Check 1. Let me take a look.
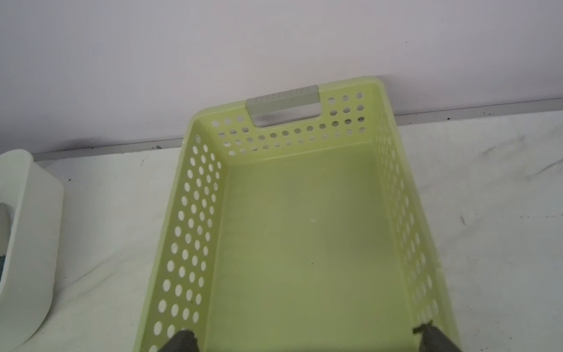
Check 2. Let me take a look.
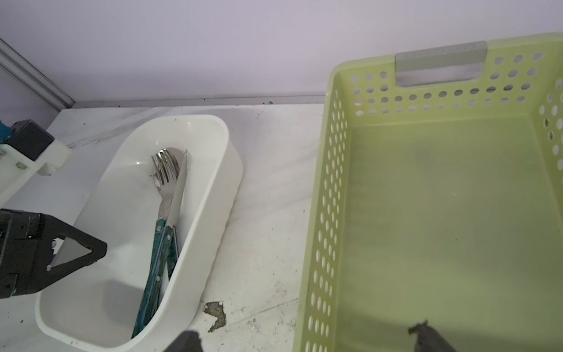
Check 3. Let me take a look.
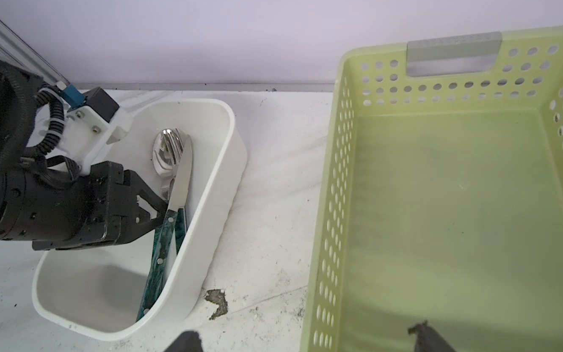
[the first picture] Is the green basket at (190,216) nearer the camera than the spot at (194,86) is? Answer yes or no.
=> Yes
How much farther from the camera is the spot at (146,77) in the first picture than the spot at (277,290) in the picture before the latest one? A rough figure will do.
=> 4 inches
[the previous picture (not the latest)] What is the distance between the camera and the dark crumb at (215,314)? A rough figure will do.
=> 12 inches
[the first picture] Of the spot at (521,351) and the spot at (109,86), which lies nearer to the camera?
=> The spot at (521,351)
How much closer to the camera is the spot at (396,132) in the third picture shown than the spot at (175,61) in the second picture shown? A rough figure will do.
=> 6 inches
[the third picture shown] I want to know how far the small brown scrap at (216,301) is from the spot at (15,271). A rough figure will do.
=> 12 inches
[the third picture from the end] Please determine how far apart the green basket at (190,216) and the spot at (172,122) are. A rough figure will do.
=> 8 inches
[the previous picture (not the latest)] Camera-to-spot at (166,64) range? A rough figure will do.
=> 19 inches
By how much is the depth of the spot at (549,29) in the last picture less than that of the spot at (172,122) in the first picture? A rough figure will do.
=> 9 inches
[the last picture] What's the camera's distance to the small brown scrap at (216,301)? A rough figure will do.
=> 12 inches
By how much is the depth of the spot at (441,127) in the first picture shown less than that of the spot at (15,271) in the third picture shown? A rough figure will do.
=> 3 inches
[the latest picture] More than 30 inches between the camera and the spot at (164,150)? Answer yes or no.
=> No
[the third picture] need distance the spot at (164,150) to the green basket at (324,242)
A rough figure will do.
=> 11 inches
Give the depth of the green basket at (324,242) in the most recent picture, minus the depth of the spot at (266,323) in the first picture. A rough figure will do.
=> -2 inches
